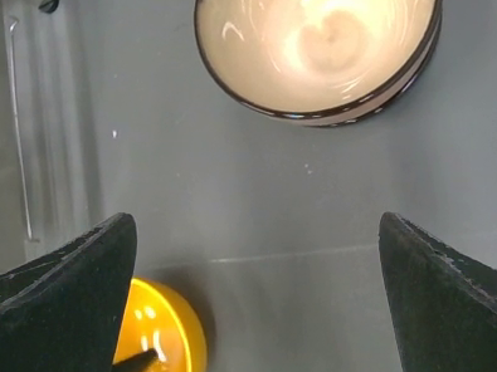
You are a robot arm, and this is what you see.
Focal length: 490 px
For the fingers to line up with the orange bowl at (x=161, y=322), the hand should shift 2.9 inches left.
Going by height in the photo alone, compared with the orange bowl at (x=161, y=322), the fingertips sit higher.
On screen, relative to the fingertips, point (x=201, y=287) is lower.
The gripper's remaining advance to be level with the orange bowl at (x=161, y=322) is 2.2 inches.
